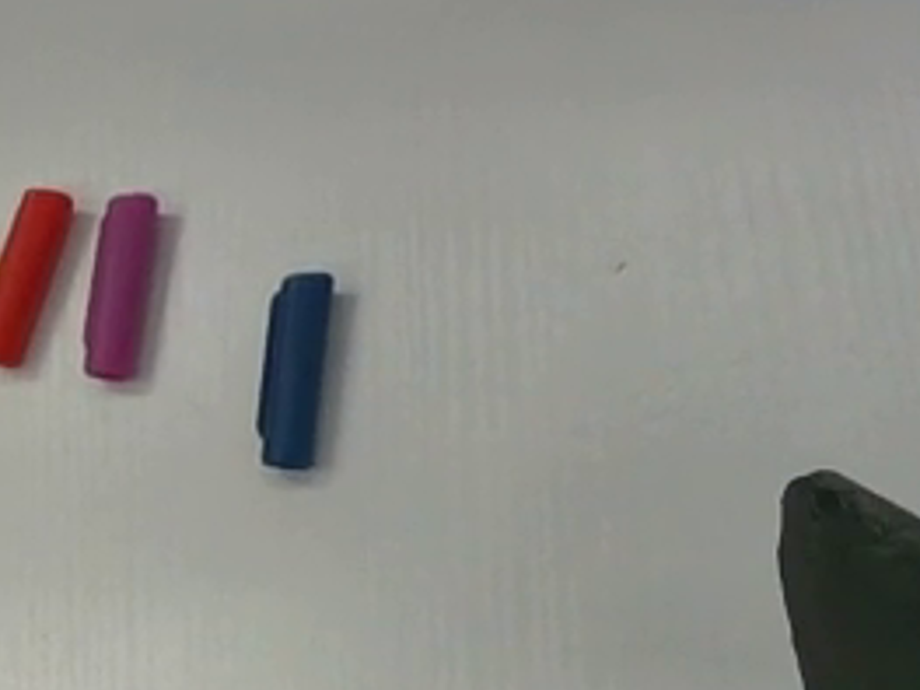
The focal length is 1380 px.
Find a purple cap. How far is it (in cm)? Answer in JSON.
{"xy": [120, 302], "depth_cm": 30.6}
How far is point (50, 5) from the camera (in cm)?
34.0
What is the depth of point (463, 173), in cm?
30.2
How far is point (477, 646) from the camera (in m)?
0.276
